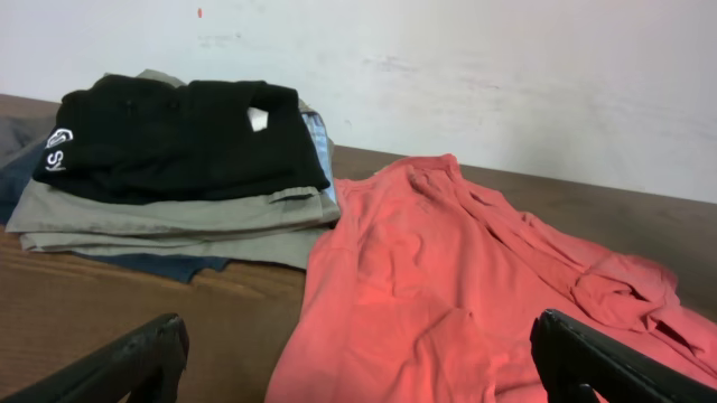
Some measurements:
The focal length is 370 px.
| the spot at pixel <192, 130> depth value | 33.9 cm |
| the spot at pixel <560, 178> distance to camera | 66.5 cm |
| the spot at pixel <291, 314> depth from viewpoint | 30.1 cm |
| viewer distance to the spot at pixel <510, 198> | 55.9 cm |
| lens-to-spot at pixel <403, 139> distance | 61.6 cm |
